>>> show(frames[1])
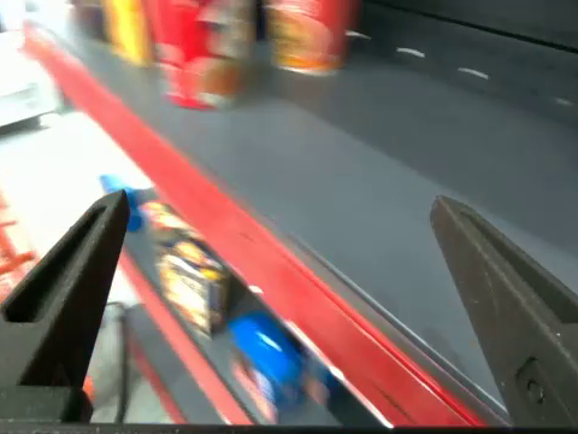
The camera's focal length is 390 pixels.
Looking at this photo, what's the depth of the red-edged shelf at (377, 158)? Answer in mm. Approximately 346 mm
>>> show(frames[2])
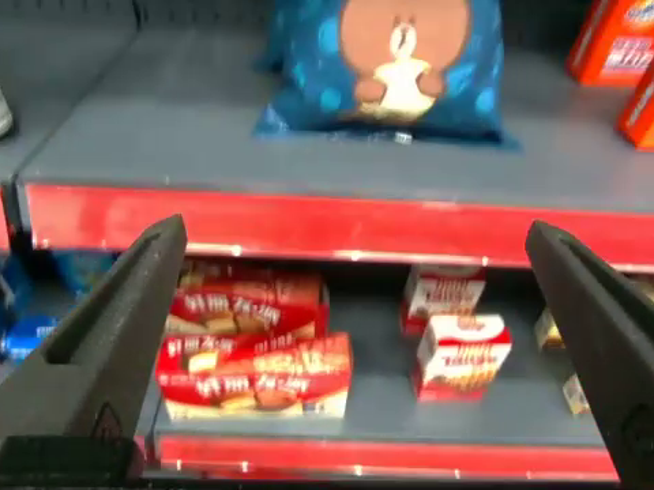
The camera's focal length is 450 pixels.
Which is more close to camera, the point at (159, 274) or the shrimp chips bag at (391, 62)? The point at (159, 274)
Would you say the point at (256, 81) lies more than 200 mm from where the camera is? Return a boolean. True
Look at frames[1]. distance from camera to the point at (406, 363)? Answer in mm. Approximately 221 mm
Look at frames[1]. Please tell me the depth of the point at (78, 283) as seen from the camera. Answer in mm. Approximately 84 mm
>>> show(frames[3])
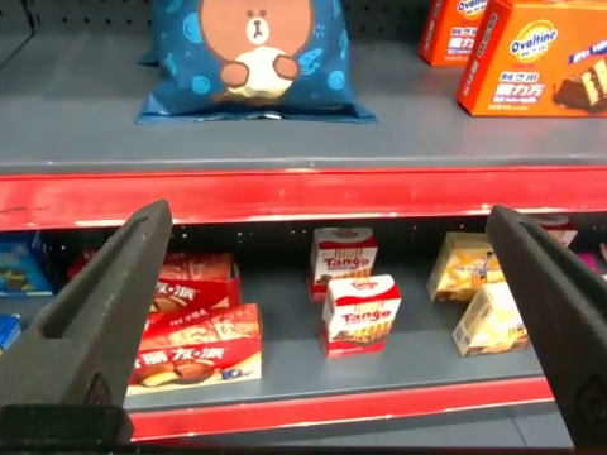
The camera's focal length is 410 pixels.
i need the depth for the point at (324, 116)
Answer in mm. Approximately 398 mm
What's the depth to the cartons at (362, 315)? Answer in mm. Approximately 630 mm
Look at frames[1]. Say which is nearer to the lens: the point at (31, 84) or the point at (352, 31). The point at (352, 31)
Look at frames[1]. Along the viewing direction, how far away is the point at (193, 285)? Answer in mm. Approximately 599 mm
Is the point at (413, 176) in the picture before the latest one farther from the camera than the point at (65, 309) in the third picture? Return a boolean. True
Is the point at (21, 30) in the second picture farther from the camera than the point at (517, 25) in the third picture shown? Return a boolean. True
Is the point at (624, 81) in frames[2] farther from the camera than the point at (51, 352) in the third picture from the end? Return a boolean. True
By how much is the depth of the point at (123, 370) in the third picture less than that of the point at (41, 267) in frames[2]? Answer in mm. 671 mm
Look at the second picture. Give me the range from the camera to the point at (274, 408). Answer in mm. Approximately 600 mm
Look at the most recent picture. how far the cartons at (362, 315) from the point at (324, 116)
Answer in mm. Approximately 340 mm
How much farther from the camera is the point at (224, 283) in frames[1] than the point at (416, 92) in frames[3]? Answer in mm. 141 mm
